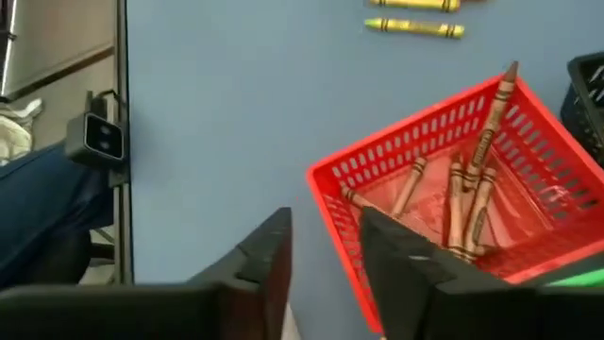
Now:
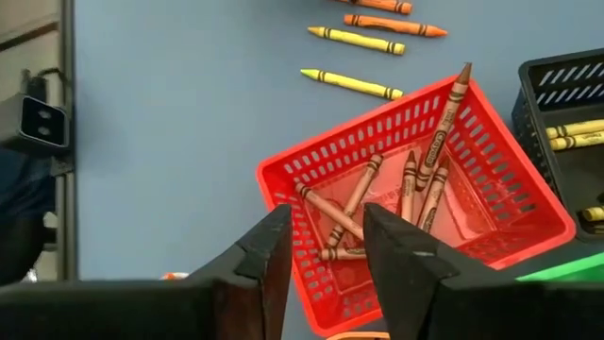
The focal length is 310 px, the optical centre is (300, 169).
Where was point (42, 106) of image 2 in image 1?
[103, 122]
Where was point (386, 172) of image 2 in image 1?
[431, 174]
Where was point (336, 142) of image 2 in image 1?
[382, 145]
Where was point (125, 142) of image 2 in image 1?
[175, 154]
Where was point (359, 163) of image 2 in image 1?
[403, 166]
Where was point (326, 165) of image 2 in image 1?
[371, 169]
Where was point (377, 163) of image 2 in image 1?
[421, 166]
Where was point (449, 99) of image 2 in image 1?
[496, 98]
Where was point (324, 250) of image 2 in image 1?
hidden
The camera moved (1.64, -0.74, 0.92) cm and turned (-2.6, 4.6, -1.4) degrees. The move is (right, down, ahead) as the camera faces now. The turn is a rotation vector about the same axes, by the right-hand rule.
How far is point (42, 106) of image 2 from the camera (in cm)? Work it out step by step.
Match in image 1: (103, 122)
Lens distortion: small
Corrected for the turn = (103, 122) rotated by (2.6, -4.6, 1.4) degrees = (66, 99)
Shift in x = 66 - 42 = 24 px
Pixels from centre = 66 - 300 = -234 px
Depth = (focal length * move right - pixels from centre * move ahead) / shift = (310 * 1.64 - (-234) * 0.92) / 24 = (508.4 - (-215.28)) / 24 = 723.68 / 24 = 30.2 cm
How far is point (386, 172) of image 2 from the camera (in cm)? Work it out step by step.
Match in image 1: (431, 174)
Lens distortion: small
Corrected for the turn = (431, 174) rotated by (2.6, -4.6, 1.4) degrees = (403, 163)
Shift in x = 403 - 386 = 17 px
Pixels from centre = 403 - 300 = 103 px
Depth = (focal length * move right - pixels from centre * move ahead) / shift = (310 * 1.64 - 103 * 0.92) / 17 = (508.4 - 94.76) / 17 = 413.64 / 17 = 24.3 cm
